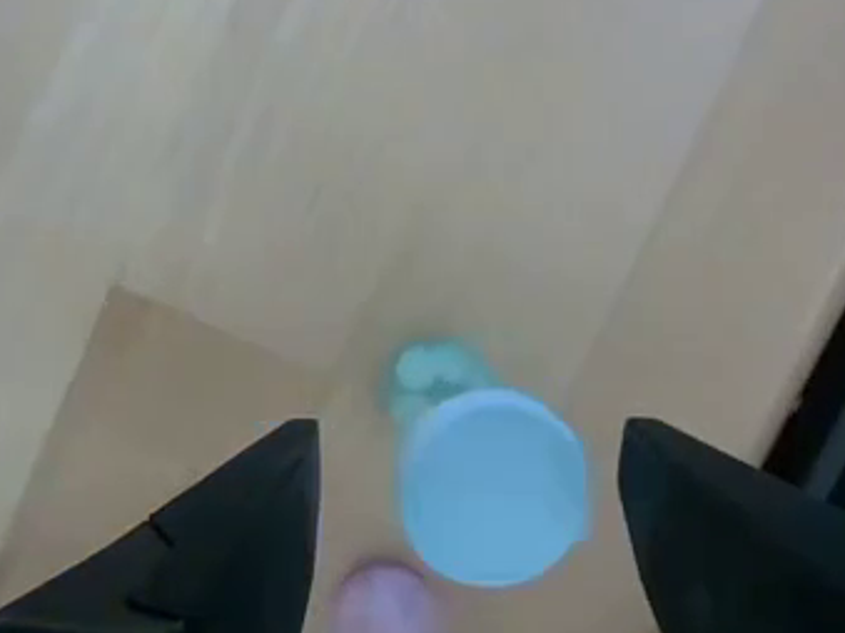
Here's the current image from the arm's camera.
In image coordinates where y increases downward, which object has the bigger y value: the white-capped medicine bottle seen at 489,489 or the green-capped bottle seen at 432,372?
the white-capped medicine bottle
Moving your eyes downward from the top of the picture, which do you hit first: the white-capped medicine bottle seen at 489,489 or the green-capped bottle seen at 432,372?
the green-capped bottle
